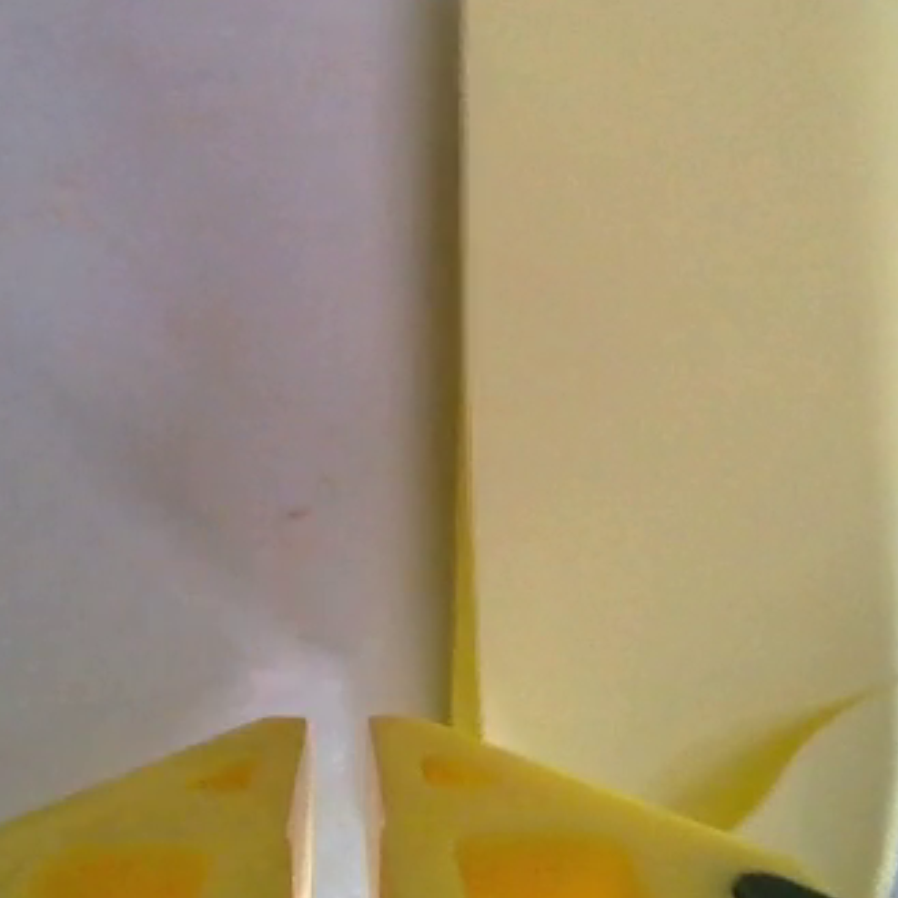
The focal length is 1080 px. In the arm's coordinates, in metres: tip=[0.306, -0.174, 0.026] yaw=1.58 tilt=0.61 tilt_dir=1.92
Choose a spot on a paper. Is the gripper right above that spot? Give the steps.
Paper: pixel (727, 345)
Going straight down, the gripper lands at: (273, 714)
Gap right in the picture ≈ 0.060 m
Gap up in the picture ≈ 0.027 m
Picture right, in the arm's axes = (cos(yaw), sin(yaw)) = (cos(1.58), sin(1.58)) = (-0.009, 1.000)
Picture up, in the arm's axes = (-sin(yaw), cos(yaw)) = (-1.000, -0.009)
Move = gap right * picture right + gap up * picture up = 0.060 * (-0.009, 1.000) + 0.027 * (-1.000, -0.009) = (-0.028, 0.060) m
Goal = tip + move = (0.306, -0.174) + (-0.028, 0.060) = (0.278, -0.114) m
Length of the move = sqrt((-0.028)^2 + 0.060^2) = 0.066 m
Lined up (within 0.02 m)? 0.066 >= 0.02, so no
